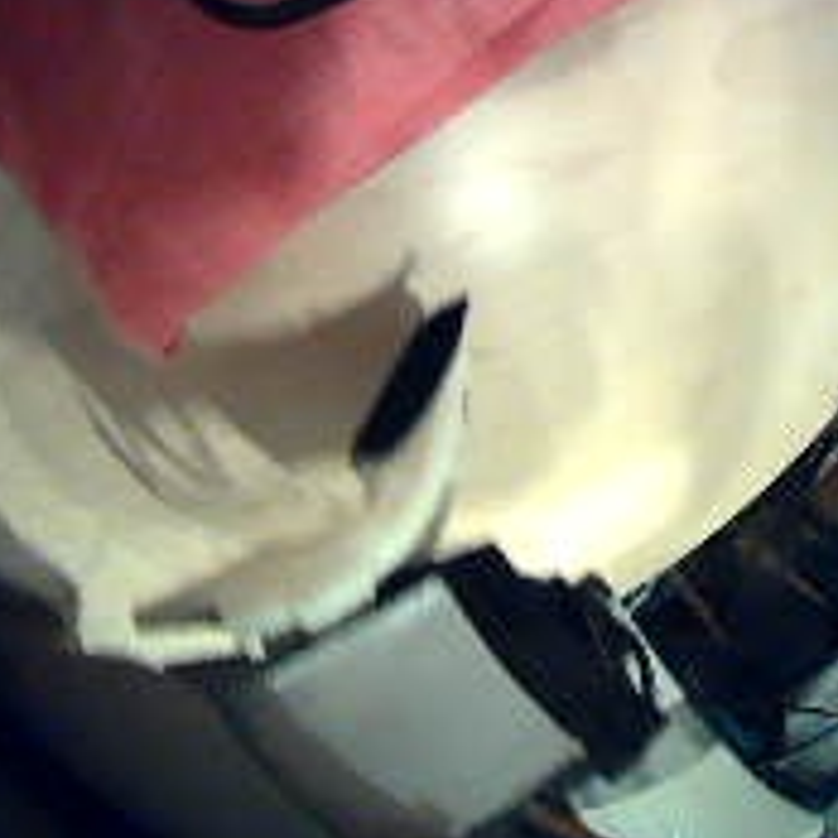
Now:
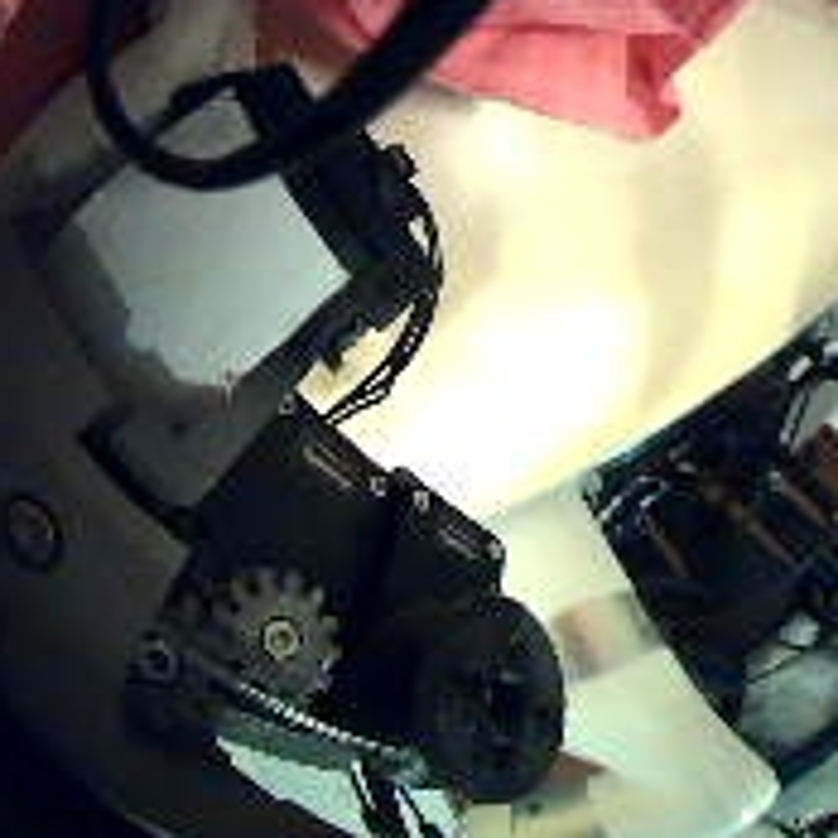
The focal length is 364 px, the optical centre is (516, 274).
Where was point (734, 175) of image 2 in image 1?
[809, 284]
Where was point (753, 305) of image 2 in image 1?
[810, 404]
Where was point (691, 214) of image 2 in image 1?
[766, 342]
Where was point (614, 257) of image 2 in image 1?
[682, 417]
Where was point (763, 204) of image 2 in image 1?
[831, 304]
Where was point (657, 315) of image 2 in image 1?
[720, 454]
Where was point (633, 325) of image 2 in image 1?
[694, 472]
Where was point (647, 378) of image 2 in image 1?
[703, 509]
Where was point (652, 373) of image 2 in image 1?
[708, 503]
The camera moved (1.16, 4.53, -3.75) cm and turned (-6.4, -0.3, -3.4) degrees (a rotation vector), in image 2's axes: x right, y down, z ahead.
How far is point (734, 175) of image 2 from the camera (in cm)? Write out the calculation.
In image 1: (809, 284)
Lens distortion: too large to triangulate
Depth ≈ 15.7 cm
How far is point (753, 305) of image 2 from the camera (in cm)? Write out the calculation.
In image 1: (810, 404)
Lens distortion: too large to triangulate
Depth ≈ 20.9 cm
